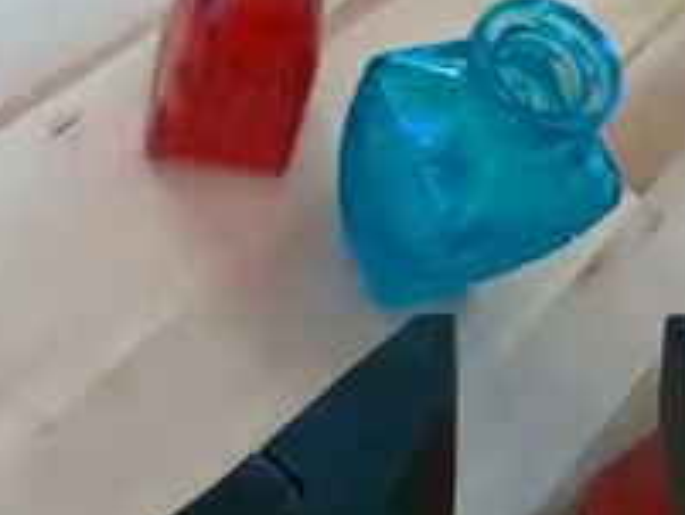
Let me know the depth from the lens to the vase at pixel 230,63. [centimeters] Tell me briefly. It's 35.7cm away.
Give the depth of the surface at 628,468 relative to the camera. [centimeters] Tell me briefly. 31.7cm or so.
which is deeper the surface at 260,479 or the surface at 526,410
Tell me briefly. The surface at 526,410, I'd say.
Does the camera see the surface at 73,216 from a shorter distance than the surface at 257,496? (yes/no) No.
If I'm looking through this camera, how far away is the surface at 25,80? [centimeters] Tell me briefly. I'd say 40.1cm.
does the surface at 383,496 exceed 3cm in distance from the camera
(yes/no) Yes.
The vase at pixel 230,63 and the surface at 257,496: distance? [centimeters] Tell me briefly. Around 29.8cm.
